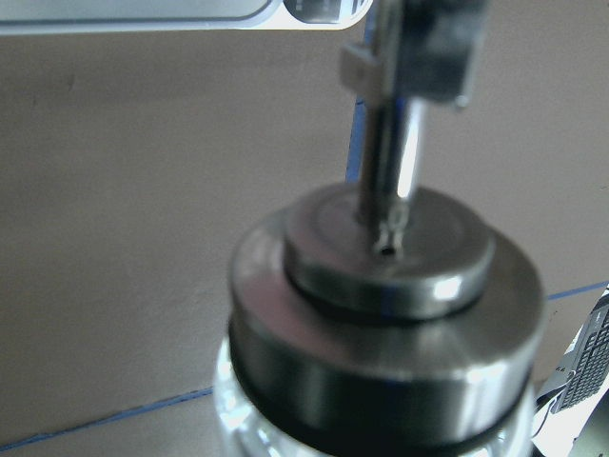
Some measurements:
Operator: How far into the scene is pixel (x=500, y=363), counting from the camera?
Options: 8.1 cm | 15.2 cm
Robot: 15.2 cm
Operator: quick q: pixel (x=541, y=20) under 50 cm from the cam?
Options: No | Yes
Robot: Yes
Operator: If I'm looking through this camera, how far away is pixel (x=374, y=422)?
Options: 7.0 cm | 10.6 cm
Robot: 10.6 cm
